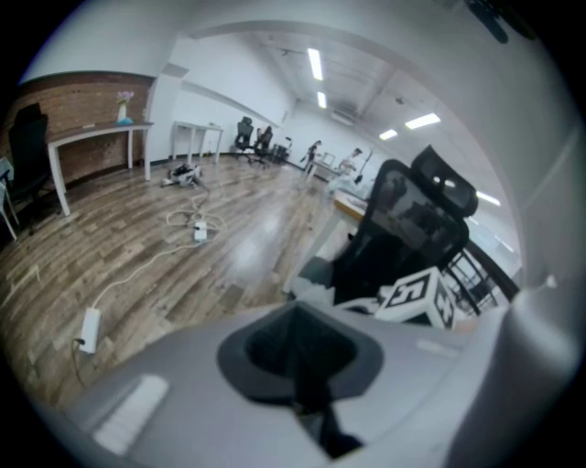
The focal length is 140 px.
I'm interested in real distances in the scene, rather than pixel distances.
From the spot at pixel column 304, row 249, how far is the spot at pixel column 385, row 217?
About 105.7 centimetres
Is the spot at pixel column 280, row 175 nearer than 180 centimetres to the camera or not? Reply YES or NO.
NO
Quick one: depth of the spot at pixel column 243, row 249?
About 112.1 centimetres
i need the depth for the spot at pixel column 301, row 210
About 223.5 centimetres
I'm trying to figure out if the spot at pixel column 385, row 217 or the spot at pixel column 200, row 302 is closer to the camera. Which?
The spot at pixel column 385, row 217
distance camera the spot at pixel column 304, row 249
About 146.1 centimetres
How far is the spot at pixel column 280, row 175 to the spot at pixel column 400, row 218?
About 366.9 centimetres
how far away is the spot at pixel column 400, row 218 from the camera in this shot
About 43.7 centimetres
